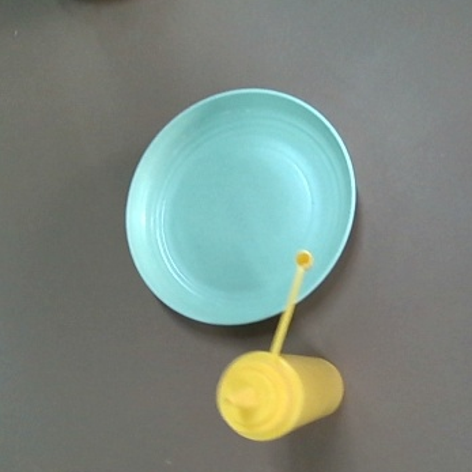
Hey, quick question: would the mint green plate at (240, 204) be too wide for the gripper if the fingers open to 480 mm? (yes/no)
No.

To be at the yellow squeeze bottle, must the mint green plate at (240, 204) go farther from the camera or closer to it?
Closer.

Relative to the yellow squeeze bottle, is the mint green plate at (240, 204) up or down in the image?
Up.

